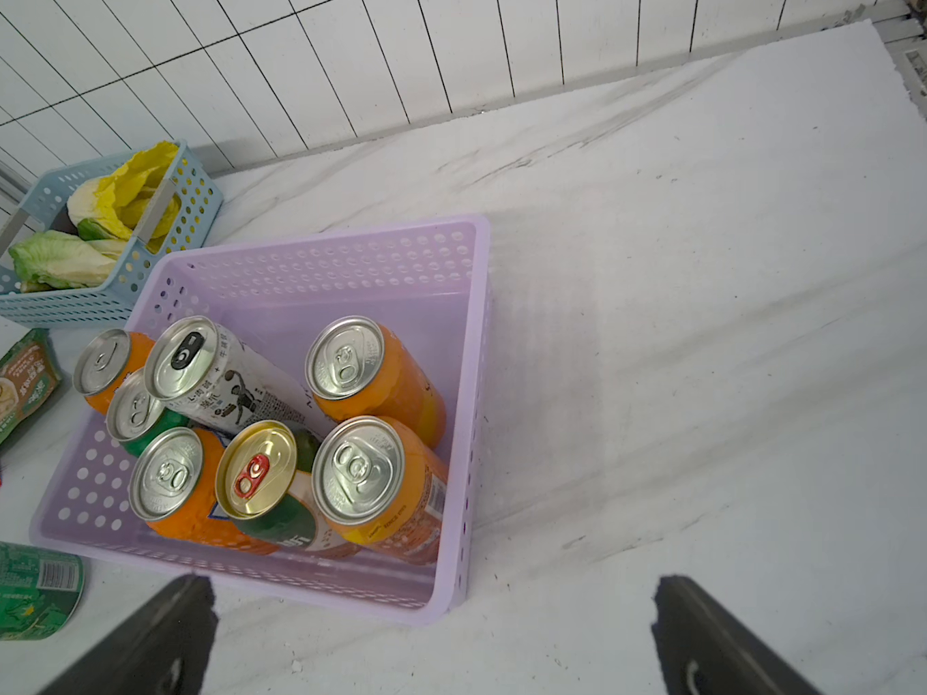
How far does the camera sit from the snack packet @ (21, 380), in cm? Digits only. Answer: 56.3
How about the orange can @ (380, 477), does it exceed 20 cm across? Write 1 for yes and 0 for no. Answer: 0
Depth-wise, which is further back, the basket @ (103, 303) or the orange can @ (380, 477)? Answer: basket
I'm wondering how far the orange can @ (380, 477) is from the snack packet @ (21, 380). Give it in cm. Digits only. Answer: 57.7
